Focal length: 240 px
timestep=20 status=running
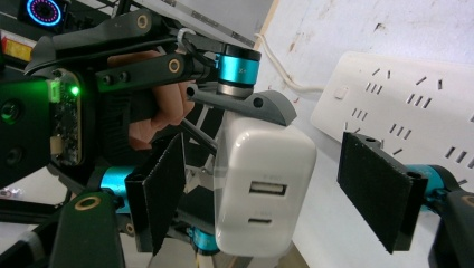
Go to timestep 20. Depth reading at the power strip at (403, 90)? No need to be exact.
about 189 millimeters
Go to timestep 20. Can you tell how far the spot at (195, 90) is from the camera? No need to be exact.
about 78 millimeters
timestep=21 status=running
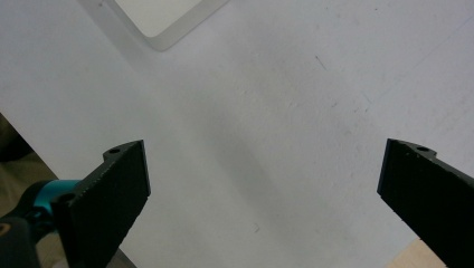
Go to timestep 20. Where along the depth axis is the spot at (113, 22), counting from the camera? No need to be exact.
about 85 millimeters
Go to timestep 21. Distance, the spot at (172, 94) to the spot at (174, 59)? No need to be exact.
about 31 millimeters
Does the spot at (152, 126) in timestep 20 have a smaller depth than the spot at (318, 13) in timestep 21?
yes
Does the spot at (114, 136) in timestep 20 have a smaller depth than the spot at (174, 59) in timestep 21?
yes
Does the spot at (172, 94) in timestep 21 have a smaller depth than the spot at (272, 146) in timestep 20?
no
